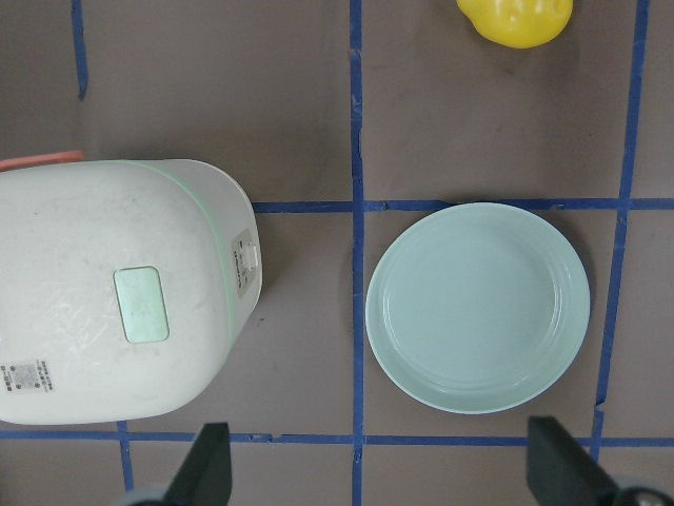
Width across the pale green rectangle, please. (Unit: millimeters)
Approximately 26 mm.

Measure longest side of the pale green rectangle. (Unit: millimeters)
I'd say 45 mm.

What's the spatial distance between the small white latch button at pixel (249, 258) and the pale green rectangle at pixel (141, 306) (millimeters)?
Just about 109 mm.

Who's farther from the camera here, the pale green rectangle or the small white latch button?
It would be the small white latch button.

